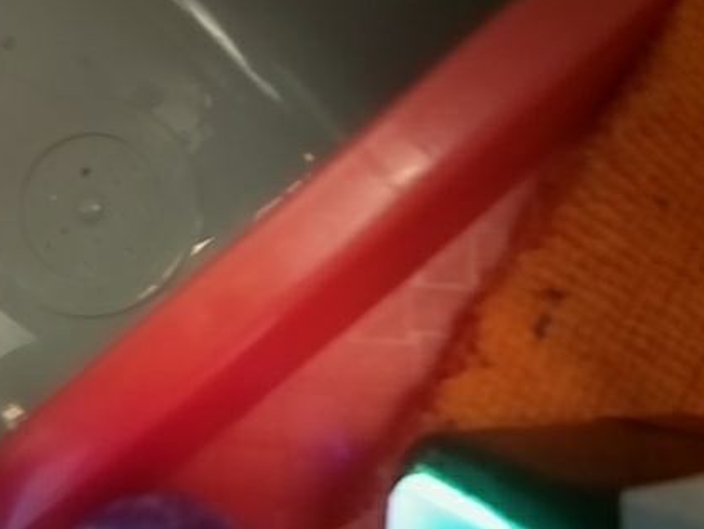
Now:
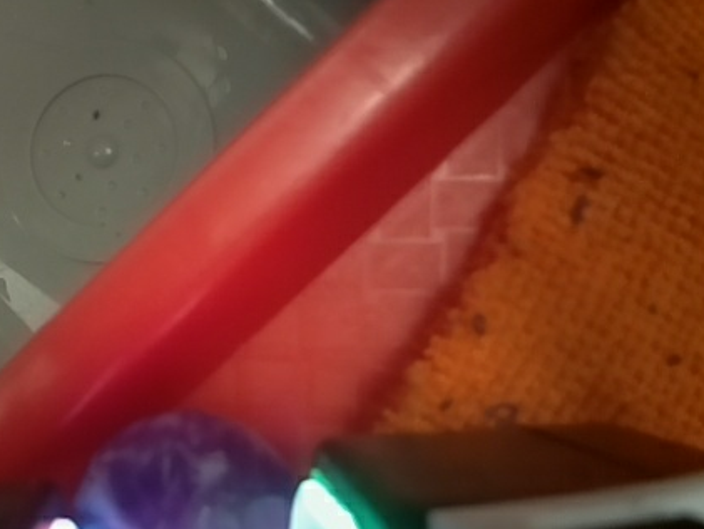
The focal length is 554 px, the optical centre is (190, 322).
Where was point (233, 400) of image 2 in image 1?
[211, 484]
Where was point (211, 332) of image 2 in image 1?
[195, 423]
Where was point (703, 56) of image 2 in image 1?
[668, 186]
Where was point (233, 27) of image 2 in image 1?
[223, 98]
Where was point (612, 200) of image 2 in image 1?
[573, 318]
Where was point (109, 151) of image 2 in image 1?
[96, 208]
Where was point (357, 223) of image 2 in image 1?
[337, 324]
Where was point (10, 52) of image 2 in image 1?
[4, 104]
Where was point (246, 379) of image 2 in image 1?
[225, 464]
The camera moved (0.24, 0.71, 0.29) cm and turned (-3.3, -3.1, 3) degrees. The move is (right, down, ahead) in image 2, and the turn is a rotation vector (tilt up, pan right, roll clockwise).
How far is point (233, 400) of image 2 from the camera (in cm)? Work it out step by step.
Same point in image 1: (211, 484)
Lens distortion: small
Without the rotation = (211, 484) rotated by (3.3, 3.1, -3) degrees = (248, 448)
Shift in y = 448 - 400 = 48 px
Pixels from centre = 448 - 322 = 126 px
Depth = (focal length * move down - pixels from centre * move ahead) / shift = (554 * 0.71 - 126 * 0.29) / 48 = (393.34 - 36.54) / 48 = 356.8 / 48 = 7.4 cm
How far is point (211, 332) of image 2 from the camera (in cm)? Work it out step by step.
Same point in image 1: (195, 423)
Lens distortion: small
Without the rotation = (195, 423) rotated by (3.3, 3.1, -3) degrees = (229, 389)
Shift in y = 389 - 332 = 57 px
Pixels from centre = 389 - 322 = 67 px
Depth = (focal length * move down - pixels from centre * move ahead) / shift = (554 * 0.71 - 67 * 0.29) / 57 = (393.34 - 19.43) / 57 = 373.91 / 57 = 6.6 cm
